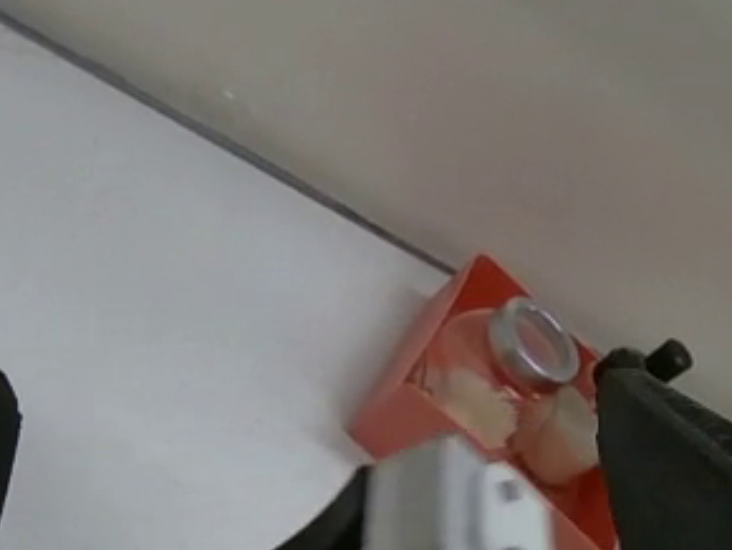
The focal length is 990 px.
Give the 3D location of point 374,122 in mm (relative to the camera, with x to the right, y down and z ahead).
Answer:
(6, -118, 764)

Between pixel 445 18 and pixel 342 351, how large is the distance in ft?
0.810

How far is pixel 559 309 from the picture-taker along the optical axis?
0.898 meters

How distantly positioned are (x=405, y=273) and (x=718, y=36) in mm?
290

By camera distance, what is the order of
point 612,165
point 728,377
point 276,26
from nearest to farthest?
point 276,26, point 612,165, point 728,377

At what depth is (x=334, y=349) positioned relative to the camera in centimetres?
69.0

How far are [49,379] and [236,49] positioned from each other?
0.303 m

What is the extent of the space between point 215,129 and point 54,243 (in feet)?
0.692

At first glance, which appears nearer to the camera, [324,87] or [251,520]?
[251,520]

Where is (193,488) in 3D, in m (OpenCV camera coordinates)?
(-0.097, 0.119, 0.547)

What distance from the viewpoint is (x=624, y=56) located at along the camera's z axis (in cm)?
72.0

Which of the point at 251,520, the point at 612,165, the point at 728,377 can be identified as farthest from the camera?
the point at 728,377

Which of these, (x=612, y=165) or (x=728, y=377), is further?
(x=728, y=377)

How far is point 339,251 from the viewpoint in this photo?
0.759 m

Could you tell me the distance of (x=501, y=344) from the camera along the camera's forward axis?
0.644m

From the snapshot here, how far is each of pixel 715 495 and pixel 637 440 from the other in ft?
0.093

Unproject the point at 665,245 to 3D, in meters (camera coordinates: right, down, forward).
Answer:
(0.253, -0.024, 0.842)

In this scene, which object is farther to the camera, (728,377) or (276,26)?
(728,377)

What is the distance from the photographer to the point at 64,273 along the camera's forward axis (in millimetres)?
582

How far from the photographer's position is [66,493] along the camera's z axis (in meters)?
0.497

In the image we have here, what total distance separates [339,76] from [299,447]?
0.934ft

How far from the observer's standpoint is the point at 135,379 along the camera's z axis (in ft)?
1.861

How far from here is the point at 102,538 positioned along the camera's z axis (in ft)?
1.626
